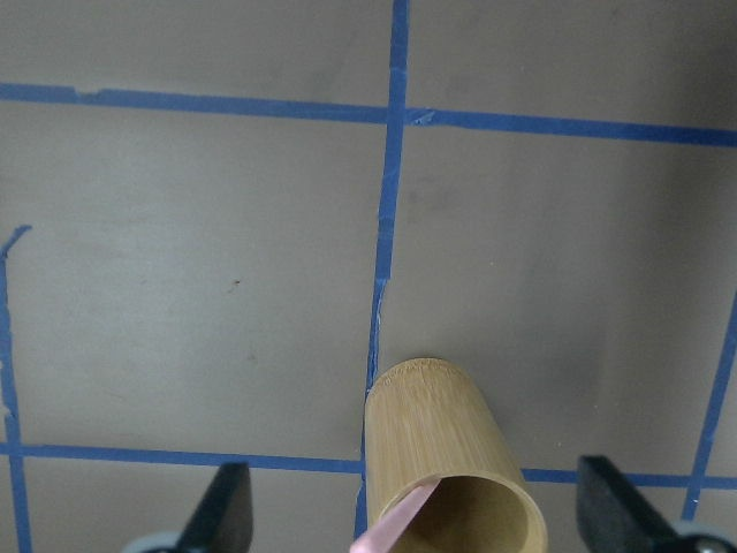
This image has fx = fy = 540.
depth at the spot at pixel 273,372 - 358 mm.
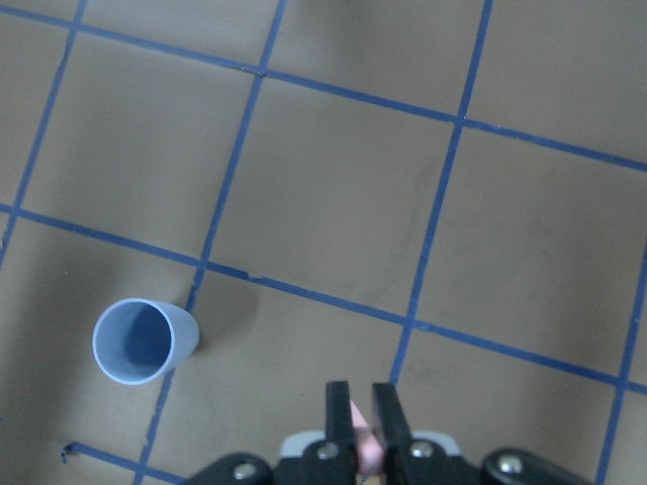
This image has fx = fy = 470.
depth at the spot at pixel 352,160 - 546 mm.
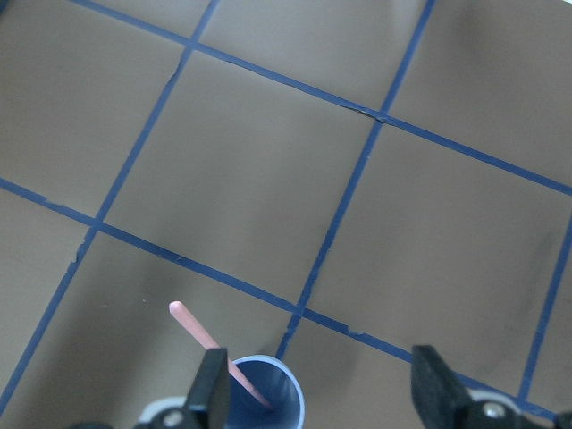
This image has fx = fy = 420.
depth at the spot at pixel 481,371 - 427 mm.
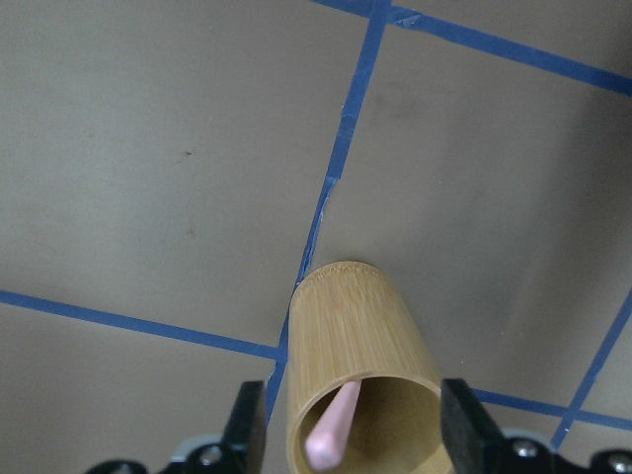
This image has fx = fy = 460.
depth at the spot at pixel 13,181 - 290 mm.
